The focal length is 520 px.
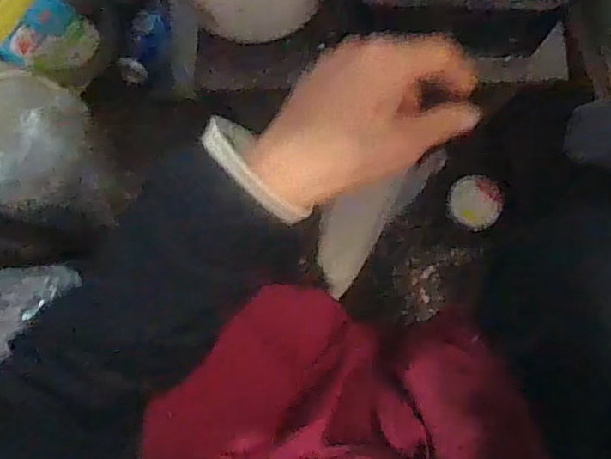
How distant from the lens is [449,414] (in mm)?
541

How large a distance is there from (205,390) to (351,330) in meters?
0.159

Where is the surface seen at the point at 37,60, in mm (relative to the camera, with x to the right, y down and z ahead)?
(-475, -299, 930)

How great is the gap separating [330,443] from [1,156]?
66.1cm

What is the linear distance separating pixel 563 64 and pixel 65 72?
2.711 feet

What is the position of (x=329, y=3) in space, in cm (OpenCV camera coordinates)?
(2.8, -25.2, 58.7)

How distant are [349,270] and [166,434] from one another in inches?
10.41

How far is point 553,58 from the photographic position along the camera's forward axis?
22.82 inches

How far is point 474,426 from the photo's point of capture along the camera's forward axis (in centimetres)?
52.9

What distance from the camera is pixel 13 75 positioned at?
802 mm

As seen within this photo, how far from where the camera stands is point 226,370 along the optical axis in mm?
529

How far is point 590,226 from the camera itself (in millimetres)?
595

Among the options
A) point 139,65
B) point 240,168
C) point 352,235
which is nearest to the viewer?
point 240,168

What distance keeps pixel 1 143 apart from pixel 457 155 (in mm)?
800

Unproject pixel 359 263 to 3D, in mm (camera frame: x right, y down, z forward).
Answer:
(65, 40, 620)

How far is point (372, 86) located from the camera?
0.983 feet

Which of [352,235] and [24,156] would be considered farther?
[24,156]

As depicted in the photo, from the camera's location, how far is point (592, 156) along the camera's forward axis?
0.579m

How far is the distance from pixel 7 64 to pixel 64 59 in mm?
96

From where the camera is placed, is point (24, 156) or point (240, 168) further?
point (24, 156)

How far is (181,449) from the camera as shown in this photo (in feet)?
1.683

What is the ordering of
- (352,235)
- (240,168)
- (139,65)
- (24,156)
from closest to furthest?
(240,168) < (352,235) < (24,156) < (139,65)

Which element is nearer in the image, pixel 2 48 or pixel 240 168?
pixel 240 168
